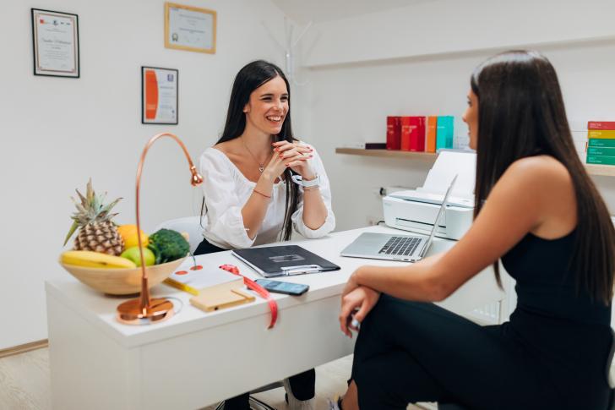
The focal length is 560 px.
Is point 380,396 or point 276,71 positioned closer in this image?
point 380,396

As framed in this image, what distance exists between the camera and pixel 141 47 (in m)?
3.20

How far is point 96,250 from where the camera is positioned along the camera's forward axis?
4.35 feet

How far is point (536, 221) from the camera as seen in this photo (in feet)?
3.84

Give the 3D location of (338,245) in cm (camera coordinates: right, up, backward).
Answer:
(11, -15, -199)

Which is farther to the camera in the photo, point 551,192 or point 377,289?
point 377,289

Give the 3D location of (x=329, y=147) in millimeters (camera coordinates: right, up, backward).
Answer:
(164, 422, -4082)

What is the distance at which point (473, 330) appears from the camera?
1.33 metres

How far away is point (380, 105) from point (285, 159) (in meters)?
1.77

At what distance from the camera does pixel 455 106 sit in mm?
3215

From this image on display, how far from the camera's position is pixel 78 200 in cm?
298

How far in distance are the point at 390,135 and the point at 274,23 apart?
1213 mm

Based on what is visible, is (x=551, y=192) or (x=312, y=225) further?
(x=312, y=225)

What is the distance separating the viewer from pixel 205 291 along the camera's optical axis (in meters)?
1.37

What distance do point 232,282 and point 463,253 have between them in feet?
1.95

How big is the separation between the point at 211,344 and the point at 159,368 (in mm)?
131

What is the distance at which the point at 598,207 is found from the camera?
1.18m

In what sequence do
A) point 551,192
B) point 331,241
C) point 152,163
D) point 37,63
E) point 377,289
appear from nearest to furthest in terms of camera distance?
1. point 551,192
2. point 377,289
3. point 331,241
4. point 37,63
5. point 152,163

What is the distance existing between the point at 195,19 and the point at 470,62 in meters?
1.67

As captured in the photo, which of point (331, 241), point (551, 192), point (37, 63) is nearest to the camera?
point (551, 192)

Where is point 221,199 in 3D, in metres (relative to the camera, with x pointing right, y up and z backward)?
(-0.32, 0.02, -2.08)

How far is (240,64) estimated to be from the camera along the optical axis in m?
3.70

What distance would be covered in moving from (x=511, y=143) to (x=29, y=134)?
244 cm
